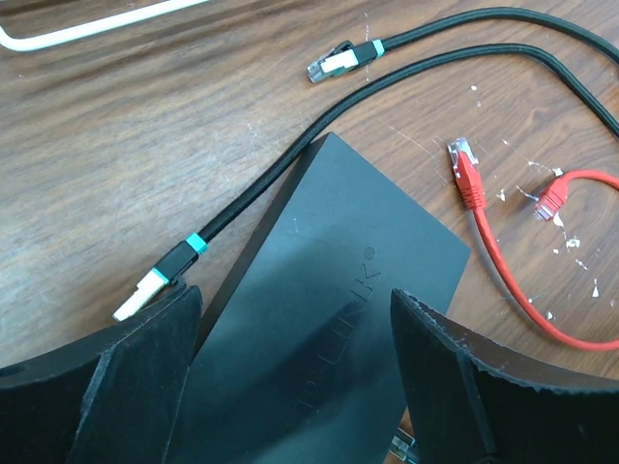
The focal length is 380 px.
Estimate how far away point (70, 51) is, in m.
0.145
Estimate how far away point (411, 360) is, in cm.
11.7
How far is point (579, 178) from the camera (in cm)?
28.6
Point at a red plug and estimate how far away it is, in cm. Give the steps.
Location: (465, 163)
Edge pixels: (459, 138), (475, 208)
Span in pixels = √((475 − 459)² + (208 − 138)²) = 72 px
Actual span ≈ 4.2 cm
Distance = focal length × actual span ÷ span in pixels = 380 × 4.2 ÷ 72 = 22.2 cm
